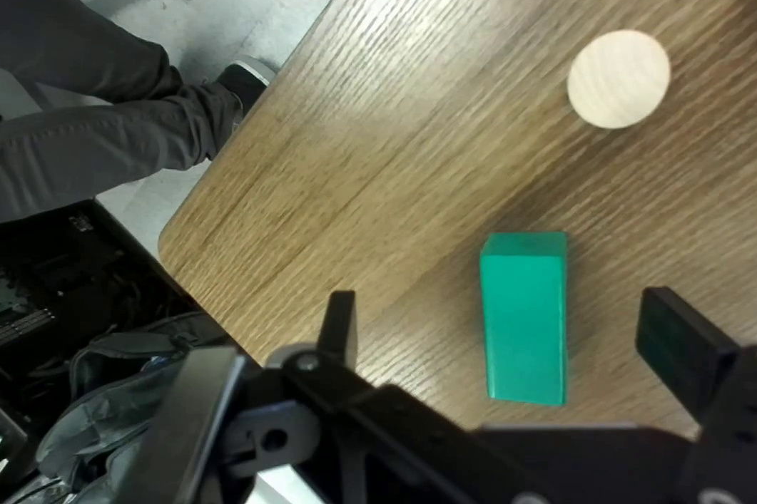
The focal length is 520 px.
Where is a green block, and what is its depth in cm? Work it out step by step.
Pixel: (523, 256)
Edge pixels: (484, 318), (565, 318)
Size in pixels = 565 − 484 = 81 px
Actual size ≈ 2.8 cm
Depth = focal length × actual size / size in pixels = 520 × 2.8 / 81 = 18.0 cm
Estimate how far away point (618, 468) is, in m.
0.083
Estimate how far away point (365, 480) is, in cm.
9.1
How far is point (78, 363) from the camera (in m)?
0.768
